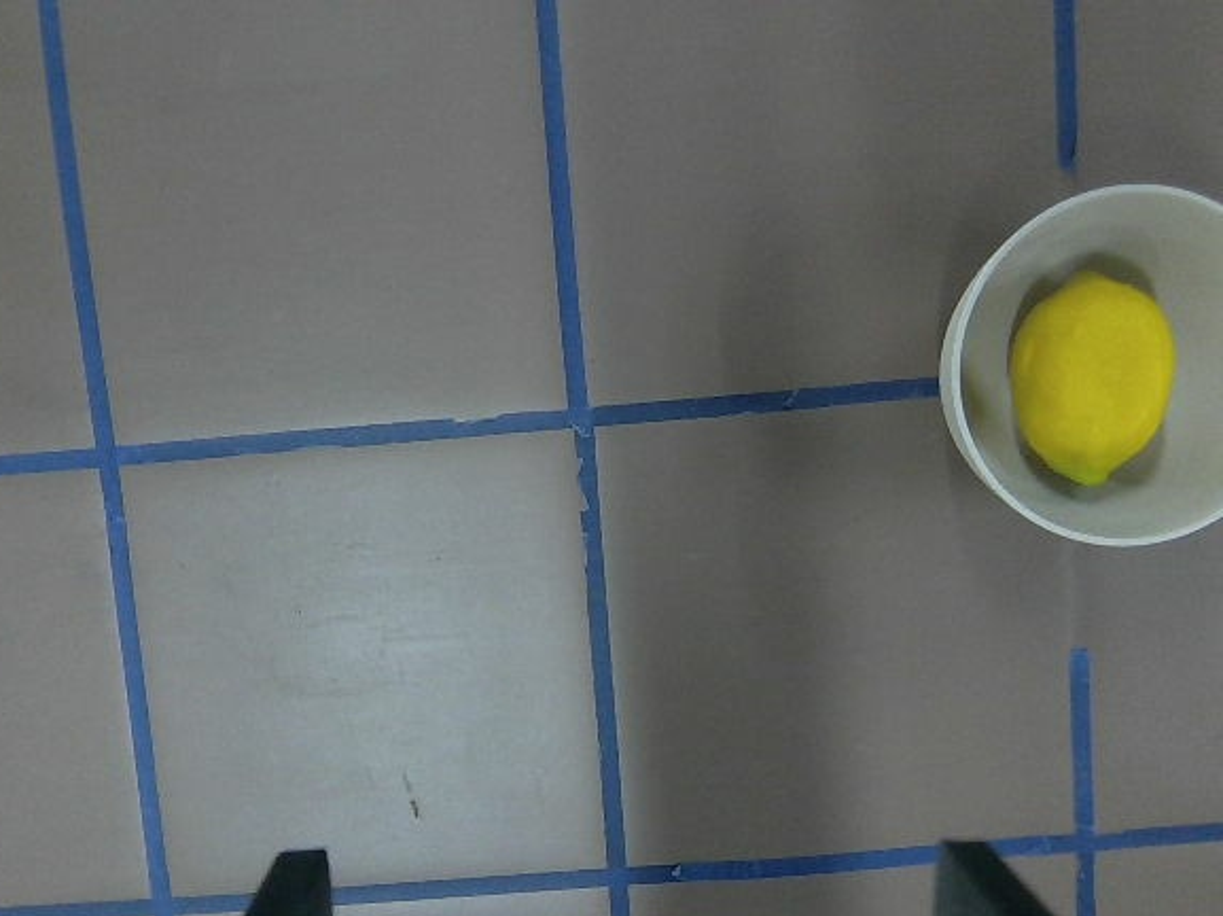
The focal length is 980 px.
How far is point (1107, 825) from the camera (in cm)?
50.2
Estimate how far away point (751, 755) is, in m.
0.502
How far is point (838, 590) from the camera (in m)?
0.492
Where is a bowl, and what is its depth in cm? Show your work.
Location: (1149, 234)
Opposite edges: (1080, 196), (1080, 539)
Size in pixels = 539 − 196 = 343 px
Physical size ≈ 14.4 cm
Distance from the camera = focal length × physical size ÷ size in pixels = 980 × 14.4 ÷ 343 = 41.1 cm
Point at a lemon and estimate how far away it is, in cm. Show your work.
Location: (1092, 350)
Opposite edges: (1035, 305), (1148, 440)
Size in pixels = √((1148 − 1035)² + (440 − 305)²) = 176 px
Physical size ≈ 7.7 cm
Distance from the camera = focal length × physical size ÷ size in pixels = 980 × 7.7 ÷ 176 = 42.9 cm
